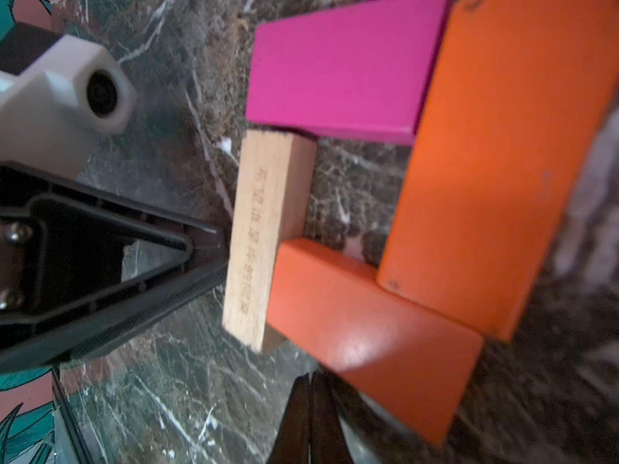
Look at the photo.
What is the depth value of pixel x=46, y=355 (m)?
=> 0.086 m
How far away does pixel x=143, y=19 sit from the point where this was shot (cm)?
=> 16.7 cm
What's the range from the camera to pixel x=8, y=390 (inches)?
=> 15.3 in
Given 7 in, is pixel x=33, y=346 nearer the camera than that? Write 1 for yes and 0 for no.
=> 1
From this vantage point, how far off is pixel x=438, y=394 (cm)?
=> 6.0 cm
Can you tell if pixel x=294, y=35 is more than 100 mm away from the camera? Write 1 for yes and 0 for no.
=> 0
